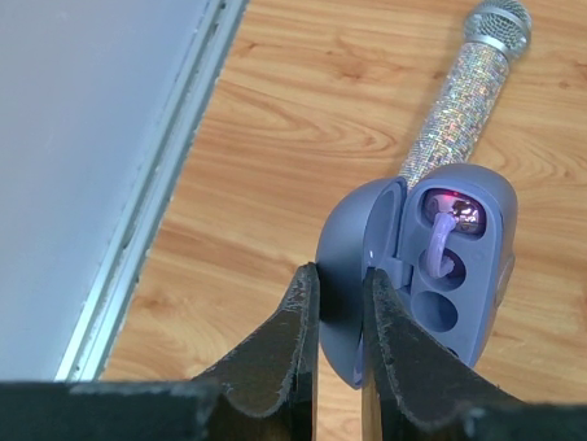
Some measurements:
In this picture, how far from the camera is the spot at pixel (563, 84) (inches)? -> 16.2 inches.
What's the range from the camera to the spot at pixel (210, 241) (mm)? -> I'd say 436 millimeters.
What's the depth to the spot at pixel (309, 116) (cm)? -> The depth is 45.0 centimeters.
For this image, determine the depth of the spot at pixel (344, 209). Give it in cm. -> It's about 13.6 centimeters away.
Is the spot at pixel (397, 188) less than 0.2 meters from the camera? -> Yes.
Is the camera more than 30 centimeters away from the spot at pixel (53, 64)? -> Yes.
